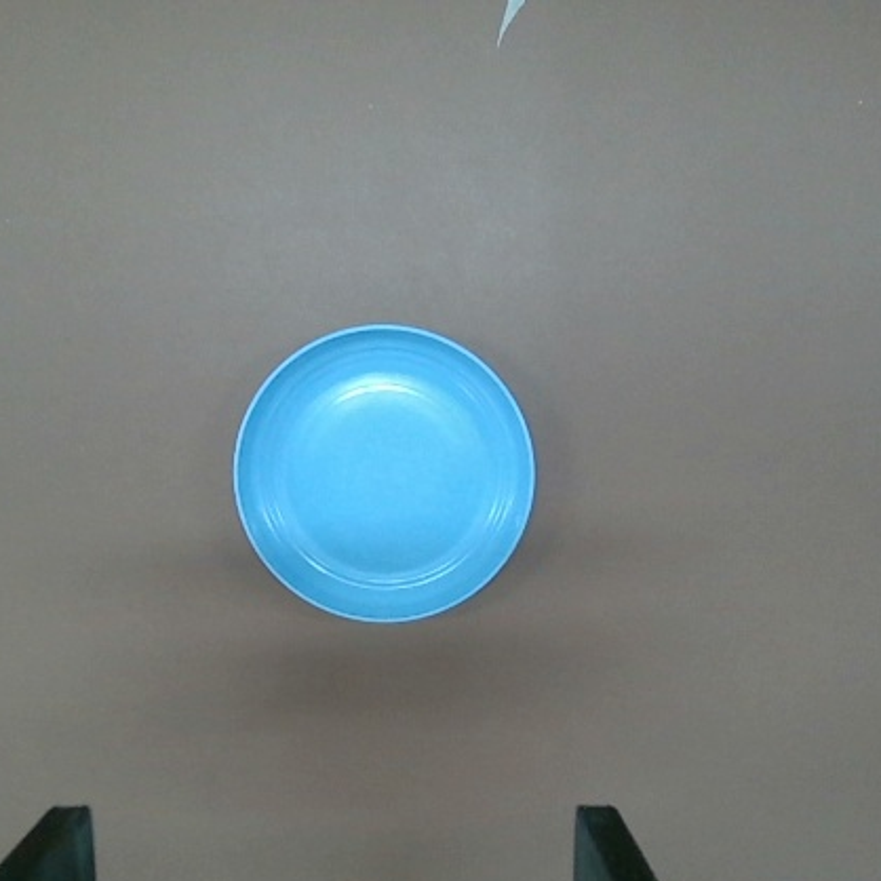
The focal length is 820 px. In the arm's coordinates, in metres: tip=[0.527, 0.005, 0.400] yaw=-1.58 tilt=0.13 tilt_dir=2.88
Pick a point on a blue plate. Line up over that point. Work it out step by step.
Blue plate: at (384, 468)
Where the gripper would land: (391, 482)
Offset right in the image ≈ -0.005 m
Offset up in the image ≈ 0.009 m
Image right, in the arm's axes = (cos(yaw), sin(yaw)) = (cos(-1.58), sin(-1.58)) = (-0.009, -1.000)
Image up, in the arm's axes = (-sin(yaw), cos(yaw)) = (1.000, -0.009)
Move = offset right × image right + offset up × image up = -0.005 × (-0.009, -1.000) + 0.009 × (1.000, -0.009) = (0.009, 0.005) m
New position = tip + move = (0.527, 0.005) + (0.009, 0.005) = (0.536, 0.010) m
Length of the move = √(0.009² + 0.005²) = 0.010 m
Lined up before the move (within 0.02 m)? 0.010 < 0.02, so yes
